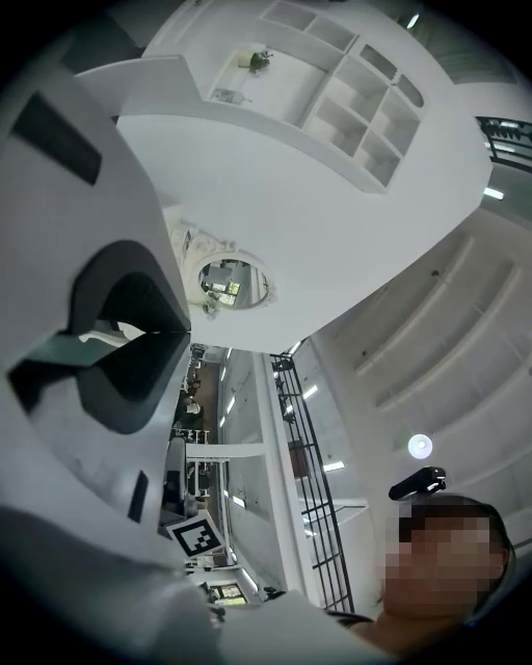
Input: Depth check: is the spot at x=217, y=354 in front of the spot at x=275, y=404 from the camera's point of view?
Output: No
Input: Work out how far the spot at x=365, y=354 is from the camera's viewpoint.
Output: 15.5 ft
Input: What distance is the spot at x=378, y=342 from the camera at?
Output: 14.9 ft
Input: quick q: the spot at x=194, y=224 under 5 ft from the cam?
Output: Yes
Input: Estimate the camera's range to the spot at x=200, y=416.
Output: 21.3 ft
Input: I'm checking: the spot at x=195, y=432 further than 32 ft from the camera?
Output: No
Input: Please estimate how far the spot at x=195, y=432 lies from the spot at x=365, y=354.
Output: 25.2 ft
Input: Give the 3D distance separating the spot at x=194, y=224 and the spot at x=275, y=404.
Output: 12.0 ft
